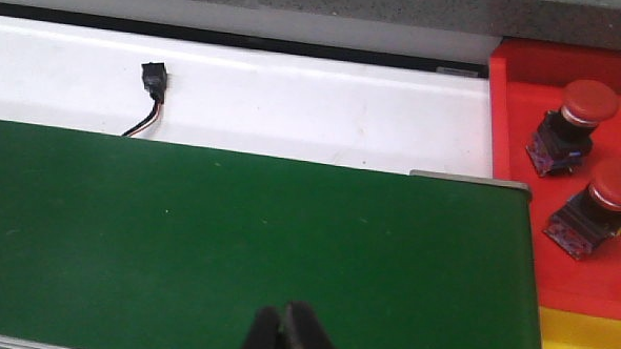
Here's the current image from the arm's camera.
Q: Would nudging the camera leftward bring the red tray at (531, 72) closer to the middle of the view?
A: no
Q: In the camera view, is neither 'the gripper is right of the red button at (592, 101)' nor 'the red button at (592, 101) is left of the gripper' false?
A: no
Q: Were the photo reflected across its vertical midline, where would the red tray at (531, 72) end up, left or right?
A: left
